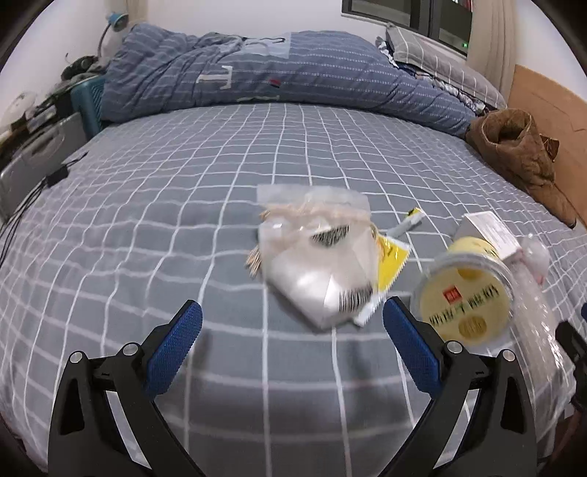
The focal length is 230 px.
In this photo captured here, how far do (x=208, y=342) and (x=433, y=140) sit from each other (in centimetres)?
74.8

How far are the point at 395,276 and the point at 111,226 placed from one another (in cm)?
31.1

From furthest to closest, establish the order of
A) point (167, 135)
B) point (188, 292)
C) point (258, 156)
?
point (167, 135) → point (258, 156) → point (188, 292)

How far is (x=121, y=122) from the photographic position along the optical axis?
1.915ft

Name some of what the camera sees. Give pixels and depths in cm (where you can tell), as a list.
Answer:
- grey suitcase (33, 161)
- yellow sachet (393, 259): 18.6 cm
- blue quilt (279, 77): 57.3 cm
- crumpled clear plastic bag (323, 257)
- tipped yellow cup (466, 294): 11.3 cm

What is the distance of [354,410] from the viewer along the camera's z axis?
11.1cm

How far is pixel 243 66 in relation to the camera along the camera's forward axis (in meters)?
0.552

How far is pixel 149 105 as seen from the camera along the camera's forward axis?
0.569m

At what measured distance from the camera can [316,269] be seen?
0.147 meters

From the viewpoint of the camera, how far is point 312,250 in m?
0.147

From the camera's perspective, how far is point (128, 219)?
216mm

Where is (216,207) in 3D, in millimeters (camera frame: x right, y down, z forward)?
(-82, -37, 236)

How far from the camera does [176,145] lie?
1.291 feet

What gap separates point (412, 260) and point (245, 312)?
6.38 inches

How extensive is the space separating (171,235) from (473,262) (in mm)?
255

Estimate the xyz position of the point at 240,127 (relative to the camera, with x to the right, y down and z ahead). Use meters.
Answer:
(-0.118, -0.265, 0.470)

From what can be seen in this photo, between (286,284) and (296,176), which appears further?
(296,176)

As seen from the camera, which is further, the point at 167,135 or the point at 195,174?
the point at 167,135
